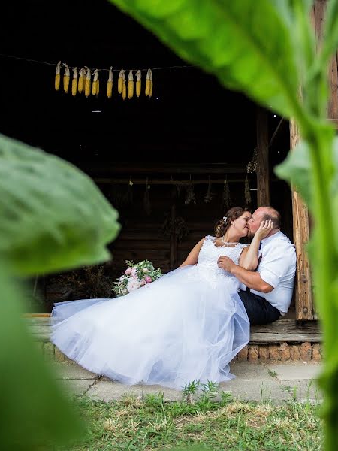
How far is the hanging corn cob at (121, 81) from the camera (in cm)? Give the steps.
Endpoints: (122, 70), (122, 96)
True size: about 41.1 cm
Apparent size = 96 - 70 = 26 px
Focal length: about 460 px
Depth = focal length * true size / apparent size = 460 * 41.1 / 26 = 727.2 cm
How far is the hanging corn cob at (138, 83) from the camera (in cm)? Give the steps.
Endpoints: (138, 70), (138, 97)
True size: about 41.3 cm
Apparent size = 97 - 70 = 27 px
Depth = focal length * true size / apparent size = 460 * 41.3 / 27 = 703.6 cm
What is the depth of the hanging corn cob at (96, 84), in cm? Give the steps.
Endpoints: (95, 69), (95, 95)
True size: about 39.5 cm
Apparent size = 95 - 69 = 26 px
Depth = focal length * true size / apparent size = 460 * 39.5 / 26 = 698.8 cm
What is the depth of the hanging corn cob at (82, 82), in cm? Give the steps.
Endpoints: (82, 67), (80, 93)
True size: about 40.1 cm
Apparent size = sqrt((82 - 80)^2 + (93 - 67)^2) = 26 px
Depth = focal length * true size / apparent size = 460 * 40.1 / 26 = 709.5 cm
